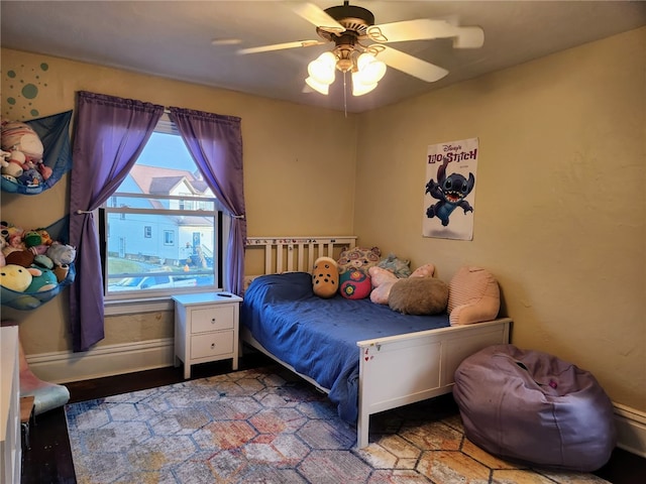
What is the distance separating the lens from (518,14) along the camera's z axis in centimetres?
224

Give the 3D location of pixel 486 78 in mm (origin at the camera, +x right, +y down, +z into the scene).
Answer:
(1208, -1216, 3195)

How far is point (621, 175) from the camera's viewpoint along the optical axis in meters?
2.48

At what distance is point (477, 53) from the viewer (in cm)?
279

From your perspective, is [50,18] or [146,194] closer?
[50,18]

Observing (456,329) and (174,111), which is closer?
(456,329)

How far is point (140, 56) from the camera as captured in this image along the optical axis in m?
2.98

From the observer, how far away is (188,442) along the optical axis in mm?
2396

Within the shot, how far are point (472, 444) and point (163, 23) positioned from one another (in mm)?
2971

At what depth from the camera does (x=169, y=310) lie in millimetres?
3588

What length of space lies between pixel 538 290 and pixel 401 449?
1.40 metres

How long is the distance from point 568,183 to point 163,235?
3.02 m

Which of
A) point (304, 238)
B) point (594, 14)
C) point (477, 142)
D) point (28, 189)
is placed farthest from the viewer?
point (304, 238)

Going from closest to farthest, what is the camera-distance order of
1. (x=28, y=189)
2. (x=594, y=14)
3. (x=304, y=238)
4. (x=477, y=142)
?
1. (x=594, y=14)
2. (x=28, y=189)
3. (x=477, y=142)
4. (x=304, y=238)

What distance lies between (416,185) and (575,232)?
1413 mm

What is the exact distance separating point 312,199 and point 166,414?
2.35m

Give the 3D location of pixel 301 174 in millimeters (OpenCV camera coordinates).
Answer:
(-211, -651, 4184)

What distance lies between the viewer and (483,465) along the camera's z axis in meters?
2.25

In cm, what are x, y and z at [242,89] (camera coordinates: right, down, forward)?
(-68, -130, 368)

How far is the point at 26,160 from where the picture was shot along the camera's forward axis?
8.98 feet

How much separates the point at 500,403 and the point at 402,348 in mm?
580

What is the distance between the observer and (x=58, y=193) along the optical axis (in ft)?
10.1

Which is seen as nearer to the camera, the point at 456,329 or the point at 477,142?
the point at 456,329
